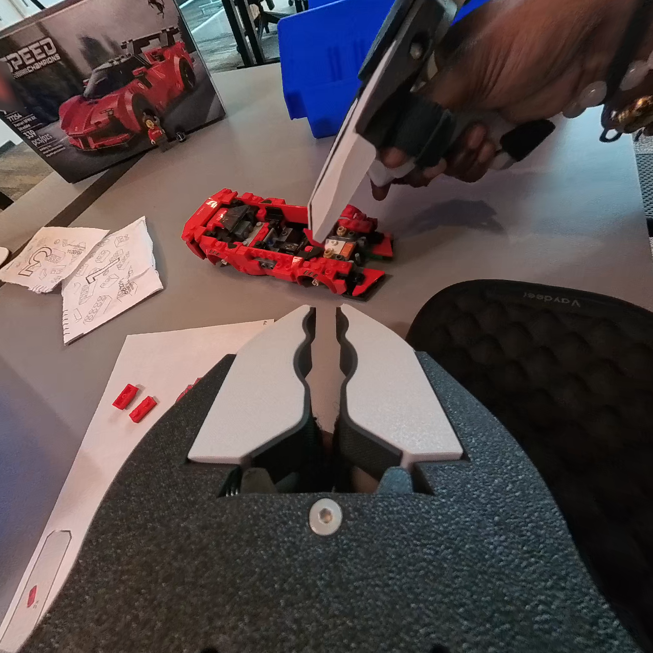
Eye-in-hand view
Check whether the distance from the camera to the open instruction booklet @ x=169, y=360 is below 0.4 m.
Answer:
yes
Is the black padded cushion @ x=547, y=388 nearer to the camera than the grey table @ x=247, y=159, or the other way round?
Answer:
The black padded cushion is in front.
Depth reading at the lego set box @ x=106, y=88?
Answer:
0.355 m, roughly.
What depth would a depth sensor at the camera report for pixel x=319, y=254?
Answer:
The depth is 0.195 m.
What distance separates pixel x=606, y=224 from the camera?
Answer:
0.180 m.
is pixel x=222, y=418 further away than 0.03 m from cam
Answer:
yes
